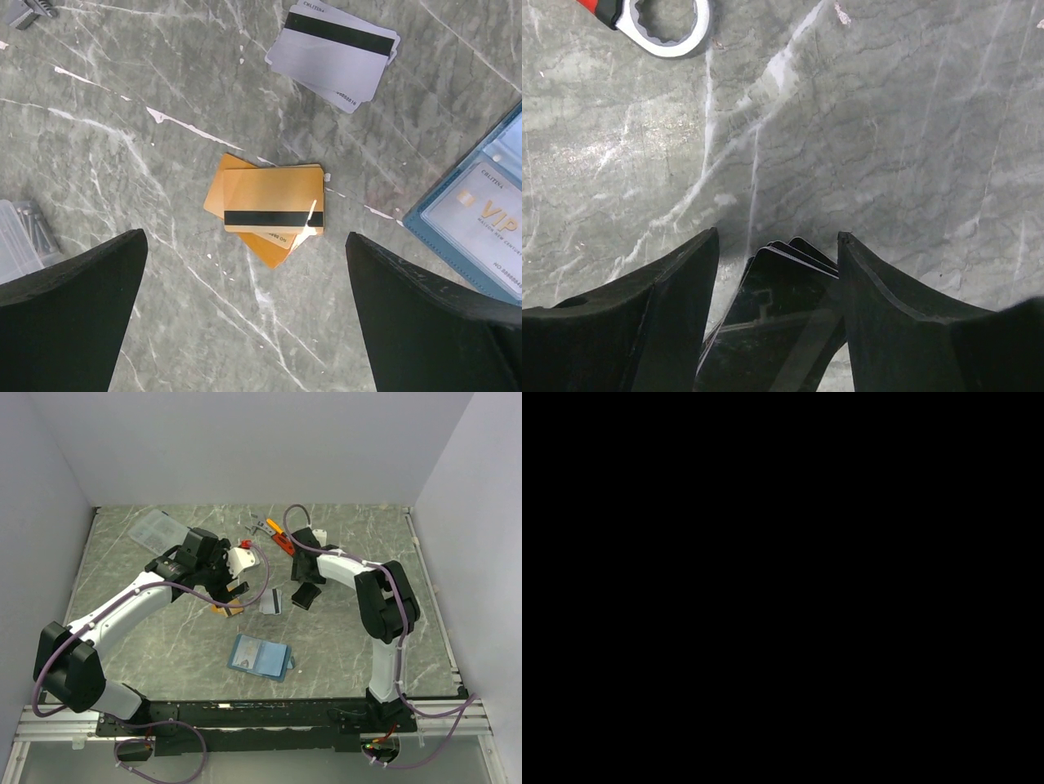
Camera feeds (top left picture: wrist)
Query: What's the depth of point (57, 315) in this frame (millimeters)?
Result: Around 85 mm.
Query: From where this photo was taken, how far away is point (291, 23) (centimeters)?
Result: Point (291, 23) sits about 28.3 cm away.
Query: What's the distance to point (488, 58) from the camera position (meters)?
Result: About 0.254 m.
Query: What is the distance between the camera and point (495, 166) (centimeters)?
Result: The depth is 25.2 cm.
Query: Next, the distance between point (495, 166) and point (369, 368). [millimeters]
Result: It's about 190 mm.
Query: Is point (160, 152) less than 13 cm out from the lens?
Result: Nope
